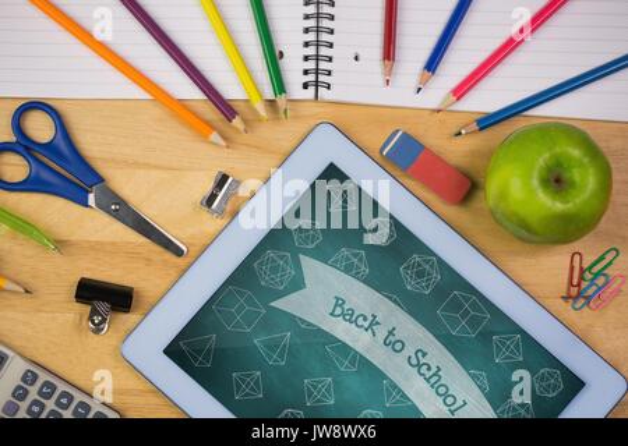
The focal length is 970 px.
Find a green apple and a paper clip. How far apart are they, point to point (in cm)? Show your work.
Green apple: pixel (549, 184), depth ≈ 53.2 cm
Paper clip: pixel (574, 276), depth ≈ 57.6 cm
Gap across the image ≈ 5.9 cm
Depth gap = 57.6 - 53.2 = 4.4 cm
Distance = sqrt(gap across the image^2 + depth gap^2) = sqrt(5.9^2 + 4.4^2) = 7.4 cm
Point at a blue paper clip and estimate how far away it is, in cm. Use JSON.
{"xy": [592, 289], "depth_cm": 57.5}
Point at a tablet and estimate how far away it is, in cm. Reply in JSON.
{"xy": [357, 312], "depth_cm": 57.4}
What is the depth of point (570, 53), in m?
0.579
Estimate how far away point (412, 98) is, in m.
0.583
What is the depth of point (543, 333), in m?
0.569
